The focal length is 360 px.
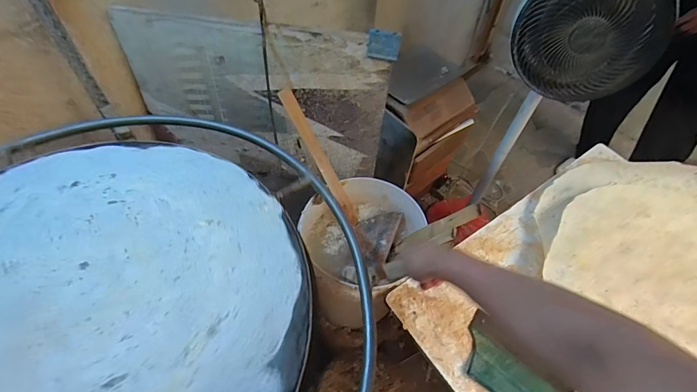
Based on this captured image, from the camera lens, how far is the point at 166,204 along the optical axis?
0.601m

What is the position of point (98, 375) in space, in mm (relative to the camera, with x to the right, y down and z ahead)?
(-304, 218, 445)

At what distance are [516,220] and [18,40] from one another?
1094 millimetres

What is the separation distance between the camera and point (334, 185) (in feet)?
2.824

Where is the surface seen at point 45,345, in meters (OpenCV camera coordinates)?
(-0.383, 0.189, 0.461)

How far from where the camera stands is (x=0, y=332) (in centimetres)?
46.8

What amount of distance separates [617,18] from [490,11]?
5.014 feet

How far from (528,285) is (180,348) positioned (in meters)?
0.431

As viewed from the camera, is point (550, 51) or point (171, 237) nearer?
point (171, 237)

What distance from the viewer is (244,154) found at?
1035 millimetres

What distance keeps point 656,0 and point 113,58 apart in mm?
1129

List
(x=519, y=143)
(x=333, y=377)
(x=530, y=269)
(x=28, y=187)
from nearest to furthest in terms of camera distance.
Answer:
1. (x=28, y=187)
2. (x=530, y=269)
3. (x=333, y=377)
4. (x=519, y=143)

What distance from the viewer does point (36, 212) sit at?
1.901 ft

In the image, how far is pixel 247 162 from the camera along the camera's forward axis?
104.5cm

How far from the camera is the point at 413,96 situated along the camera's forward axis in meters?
1.364

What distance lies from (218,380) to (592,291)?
2.241 ft

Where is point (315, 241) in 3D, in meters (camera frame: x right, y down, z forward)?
(-0.079, 0.110, 0.879)

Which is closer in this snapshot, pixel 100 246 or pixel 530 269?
pixel 100 246

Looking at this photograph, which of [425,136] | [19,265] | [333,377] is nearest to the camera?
[19,265]

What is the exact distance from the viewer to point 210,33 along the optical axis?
782 mm

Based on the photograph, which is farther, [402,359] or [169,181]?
[402,359]

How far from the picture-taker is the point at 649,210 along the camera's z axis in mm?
844

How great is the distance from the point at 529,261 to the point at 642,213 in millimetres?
307
